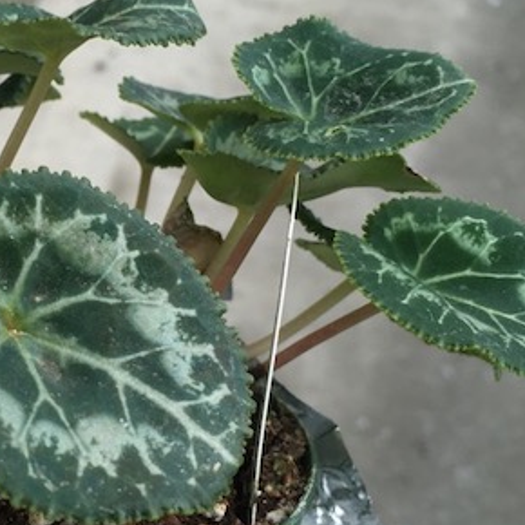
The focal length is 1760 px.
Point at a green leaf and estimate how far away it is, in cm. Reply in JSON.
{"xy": [84, 355], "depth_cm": 30.4}
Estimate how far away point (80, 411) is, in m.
0.29
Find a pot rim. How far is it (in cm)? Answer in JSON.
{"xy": [315, 449], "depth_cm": 38.3}
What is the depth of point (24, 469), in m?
0.28
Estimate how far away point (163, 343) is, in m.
0.31
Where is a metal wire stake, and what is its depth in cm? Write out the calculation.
Location: (272, 357)
Edge pixels: (250, 520), (297, 172)
Apparent size = √((297 - 250)² + (520 - 172)²) = 351 px
True size ≈ 6.9 cm
Depth = focal length × true size / apparent size = 1760 × 6.9 / 351 = 34.6 cm
